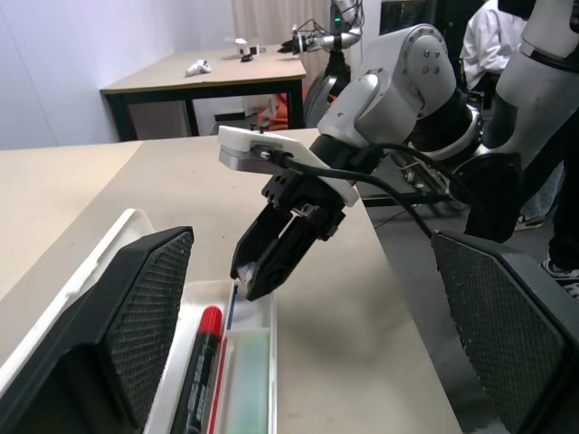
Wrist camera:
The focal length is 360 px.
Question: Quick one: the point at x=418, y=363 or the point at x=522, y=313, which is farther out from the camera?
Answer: point at x=418, y=363

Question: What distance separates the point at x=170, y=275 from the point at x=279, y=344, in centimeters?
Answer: 20.9

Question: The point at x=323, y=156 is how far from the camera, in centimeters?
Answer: 26.2

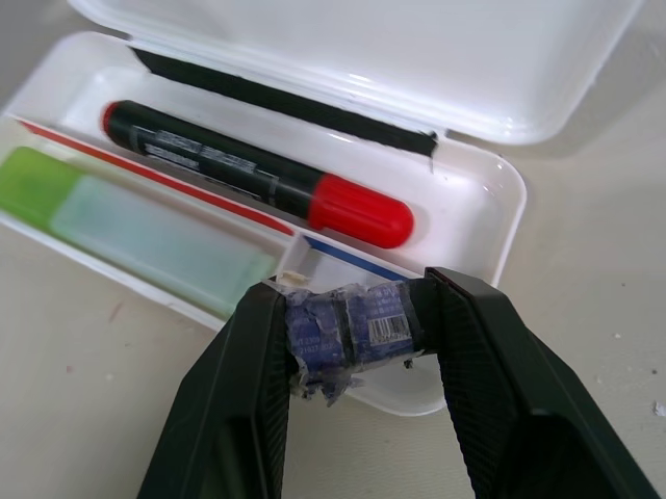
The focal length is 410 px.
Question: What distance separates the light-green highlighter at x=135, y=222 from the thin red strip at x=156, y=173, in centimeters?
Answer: 2.0

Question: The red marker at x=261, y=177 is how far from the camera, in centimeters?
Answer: 14.7

